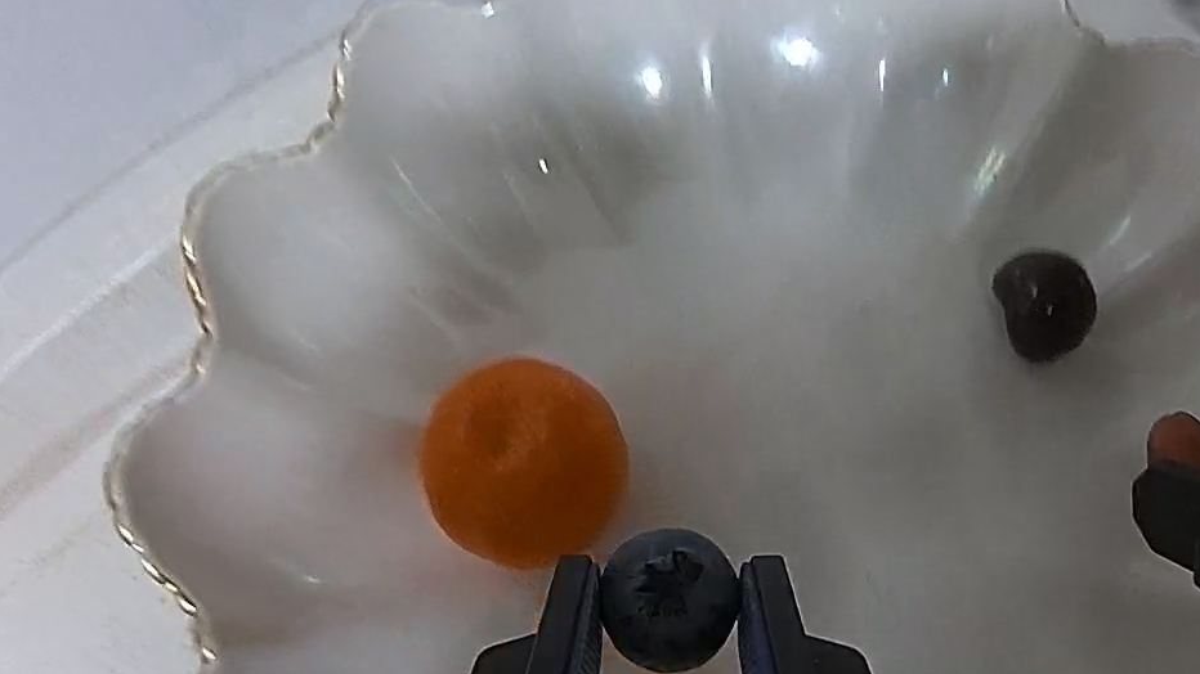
Query: If both were identical tools, which would look smaller to this wrist camera, the blueberry or the dark round fruit near (x=1042, y=306)?
Result: the dark round fruit
Query: Suppose a laser rangefinder on the camera measures both. Which reflection returns later, the dark round fruit near (x=1042, y=306) or the blueberry?
Result: the dark round fruit
Query: Pushing the dark round fruit near (x=1042, y=306) rightward: does that bring it nearer the image centre?
Result: no
